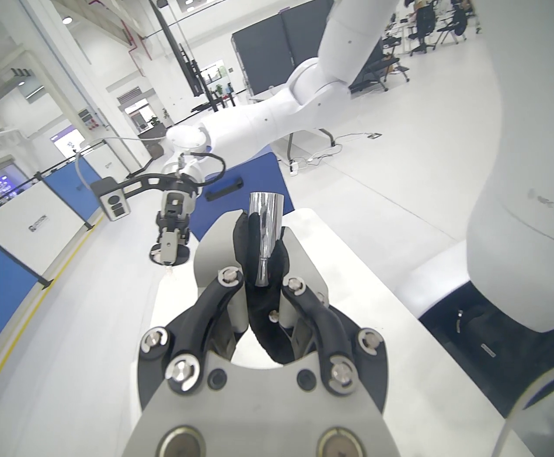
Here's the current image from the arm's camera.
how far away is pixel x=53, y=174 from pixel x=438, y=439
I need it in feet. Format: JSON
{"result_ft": 17}
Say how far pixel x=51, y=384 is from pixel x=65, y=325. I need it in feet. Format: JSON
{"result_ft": 2}
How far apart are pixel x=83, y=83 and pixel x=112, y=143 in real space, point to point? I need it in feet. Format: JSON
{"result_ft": 5}
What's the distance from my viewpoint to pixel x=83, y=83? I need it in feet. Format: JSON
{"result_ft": 12}
